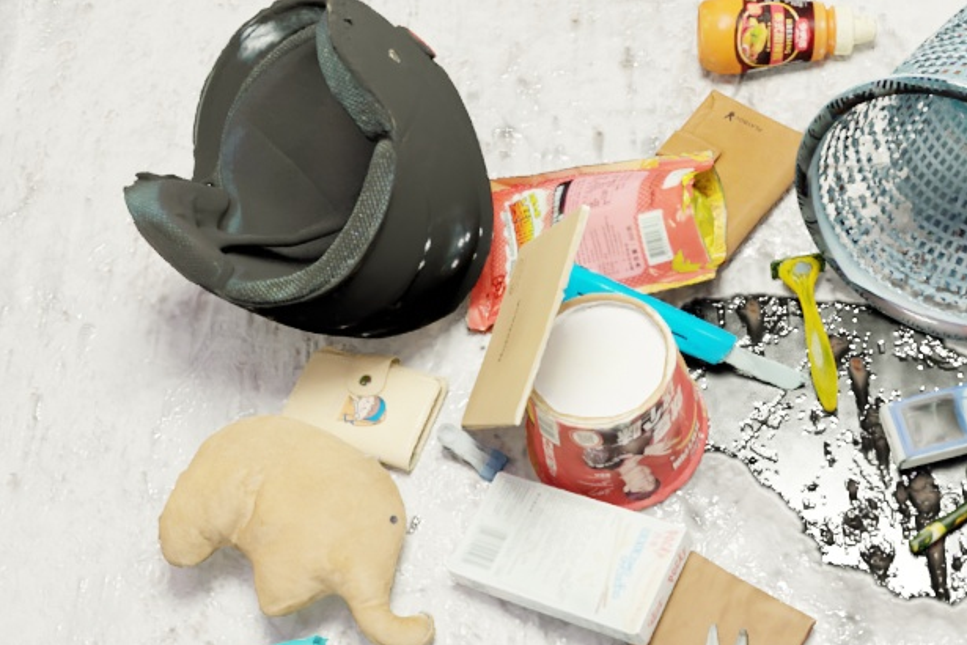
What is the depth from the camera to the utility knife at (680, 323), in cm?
107.2
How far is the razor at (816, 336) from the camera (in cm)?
107.9
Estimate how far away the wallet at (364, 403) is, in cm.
110.4
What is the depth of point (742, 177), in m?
1.142
